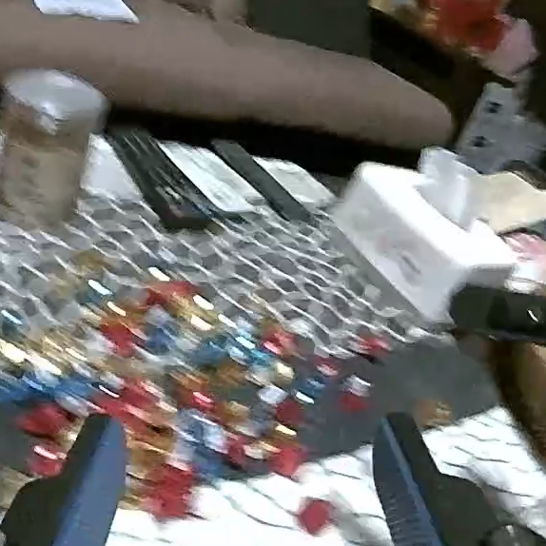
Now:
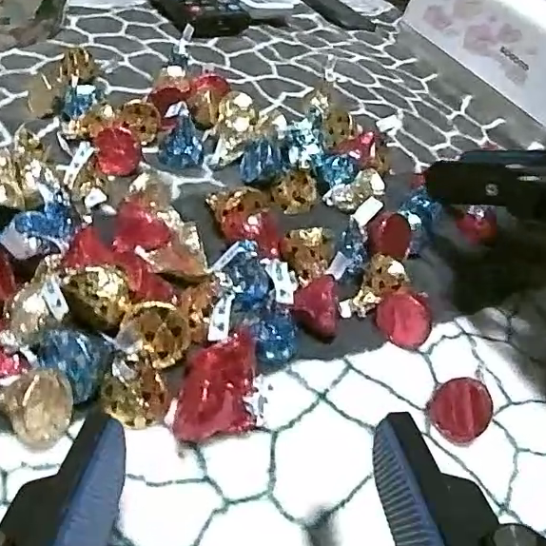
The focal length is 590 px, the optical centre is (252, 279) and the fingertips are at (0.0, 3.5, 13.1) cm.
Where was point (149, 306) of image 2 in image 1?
[140, 446]
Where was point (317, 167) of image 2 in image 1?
[247, 357]
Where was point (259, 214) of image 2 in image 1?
[206, 393]
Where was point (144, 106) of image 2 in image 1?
[138, 307]
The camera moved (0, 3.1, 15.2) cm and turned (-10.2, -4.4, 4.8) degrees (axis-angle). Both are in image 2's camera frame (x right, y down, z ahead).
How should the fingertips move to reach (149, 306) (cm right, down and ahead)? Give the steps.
Match in image 1: (140, 446)
Lens distortion: too large to triangulate
Depth ≈ 17.5 cm
Right of the camera = (x - centre x) × depth / focal length = (149 - 252) × 17.5 / 590 = -3.1 cm
Down from the camera = (y - centre y) × depth / focal length = (306 - 279) × 17.5 / 590 = 0.8 cm
Offset = (right, down, depth) - fingertips = (-3.1, 0.8, 17.5) - (0.0, 3.5, 13.1) = (-3.1, -2.7, 4.4) cm
If I closed now, would that point be between the fingertips? no
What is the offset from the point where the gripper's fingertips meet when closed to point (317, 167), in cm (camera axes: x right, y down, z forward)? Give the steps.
Match in image 1: (247, 357)
Lens distortion: small
Corrected for the turn = (247, 357) rotated by (10.2, 4.4, -4.8) degrees = (294, 250)
Disparity in y = 250 - 167 = 83 px
Pixels from centre = 250 - 279 = -29 px
Depth = (focal length × move down - pixels from centre × move ahead) / disparity = (590 × 3.1 - (-29) × 15.2) / 83 = (1829 - (-440.8)) / 83 = 2269.8 / 83 = 27.3 cm
Right of the camera = (x - centre x) × depth / focal length = (317 - 252) × 27.3 / 590 = 3.0 cm
Down from the camera = (y - centre y) × depth / focal length = (167 - 279) × 27.3 / 590 = -5.2 cm
Offset = (right, down, depth) - fingertips = (3.0, -5.2, 27.3) - (0.0, 3.5, 13.1) = (3.0, -8.7, 14.2) cm
If I closed now, would that point be between the fingertips? no
